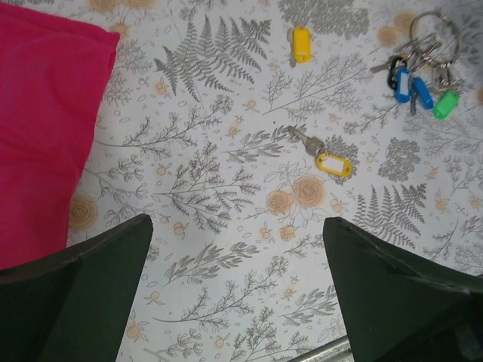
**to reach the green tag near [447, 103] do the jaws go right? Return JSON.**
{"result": true}

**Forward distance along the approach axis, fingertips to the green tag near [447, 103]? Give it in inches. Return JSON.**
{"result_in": 10.6}

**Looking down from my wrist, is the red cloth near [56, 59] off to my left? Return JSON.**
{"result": true}

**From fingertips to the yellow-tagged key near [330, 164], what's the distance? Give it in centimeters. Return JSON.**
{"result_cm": 24.8}

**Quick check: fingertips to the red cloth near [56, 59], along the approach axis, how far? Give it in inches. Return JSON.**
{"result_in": 8.1}

